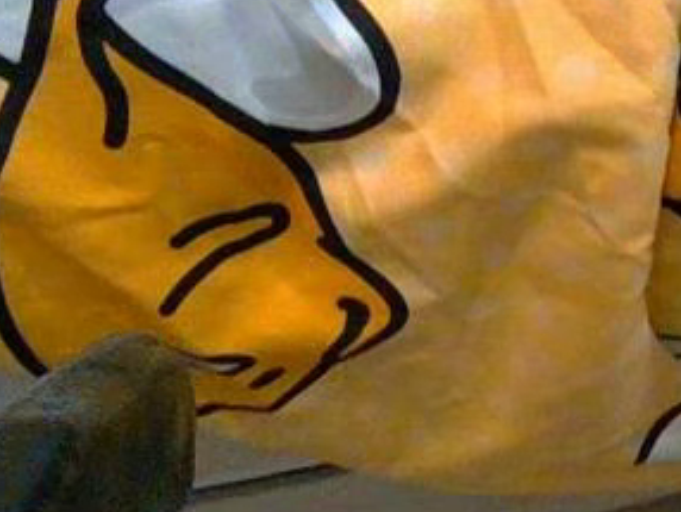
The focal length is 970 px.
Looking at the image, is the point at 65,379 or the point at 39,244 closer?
the point at 65,379

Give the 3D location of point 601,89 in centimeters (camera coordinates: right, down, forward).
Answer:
(7.4, -4.7, 27.4)

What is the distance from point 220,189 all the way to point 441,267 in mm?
76

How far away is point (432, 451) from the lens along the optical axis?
0.412 meters

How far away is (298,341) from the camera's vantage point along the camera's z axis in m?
0.341

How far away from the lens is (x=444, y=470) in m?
0.422

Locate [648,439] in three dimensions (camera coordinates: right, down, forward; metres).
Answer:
(0.147, 0.088, 0.451)

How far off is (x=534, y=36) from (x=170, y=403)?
0.673 ft

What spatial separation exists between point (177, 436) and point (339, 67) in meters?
0.195

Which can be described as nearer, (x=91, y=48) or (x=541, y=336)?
(x=91, y=48)

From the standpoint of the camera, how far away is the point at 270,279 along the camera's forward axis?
1.068ft

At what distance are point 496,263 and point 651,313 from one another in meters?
0.080

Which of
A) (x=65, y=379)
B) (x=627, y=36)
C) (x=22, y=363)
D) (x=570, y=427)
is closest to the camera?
(x=65, y=379)

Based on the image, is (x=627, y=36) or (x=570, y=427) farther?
(x=570, y=427)

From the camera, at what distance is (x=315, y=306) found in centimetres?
33.3

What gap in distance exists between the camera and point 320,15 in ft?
0.906

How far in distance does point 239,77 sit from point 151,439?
7.90 inches

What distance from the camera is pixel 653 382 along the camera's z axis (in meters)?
0.403

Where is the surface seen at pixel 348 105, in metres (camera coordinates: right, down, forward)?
(0.003, -0.043, 0.289)

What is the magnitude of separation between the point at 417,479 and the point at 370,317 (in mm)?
125

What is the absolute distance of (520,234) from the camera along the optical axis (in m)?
0.308

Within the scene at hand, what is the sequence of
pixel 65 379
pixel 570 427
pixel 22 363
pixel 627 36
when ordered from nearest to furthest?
pixel 65 379 < pixel 627 36 < pixel 22 363 < pixel 570 427

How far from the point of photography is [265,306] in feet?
1.084
